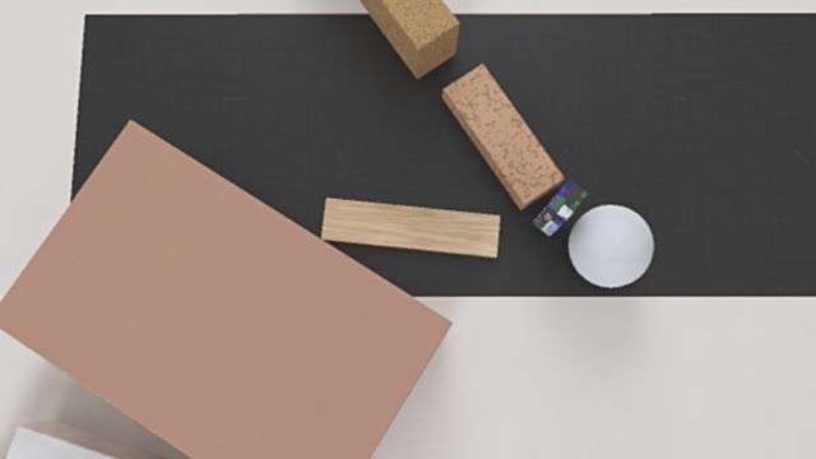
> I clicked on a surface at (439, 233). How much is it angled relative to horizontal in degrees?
0 deg
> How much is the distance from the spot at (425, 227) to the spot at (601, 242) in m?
0.117 meters
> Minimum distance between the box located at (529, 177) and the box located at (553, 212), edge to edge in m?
0.006 meters
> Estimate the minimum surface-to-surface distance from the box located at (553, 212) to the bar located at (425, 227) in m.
0.023 meters
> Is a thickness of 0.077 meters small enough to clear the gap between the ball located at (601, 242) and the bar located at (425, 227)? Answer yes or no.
no
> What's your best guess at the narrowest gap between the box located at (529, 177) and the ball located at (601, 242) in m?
0.027 meters
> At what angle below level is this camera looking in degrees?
80 deg
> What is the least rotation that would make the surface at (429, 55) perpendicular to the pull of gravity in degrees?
90 deg
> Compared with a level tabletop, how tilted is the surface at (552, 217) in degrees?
89 deg
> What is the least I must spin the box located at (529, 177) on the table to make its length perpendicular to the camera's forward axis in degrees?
57 deg
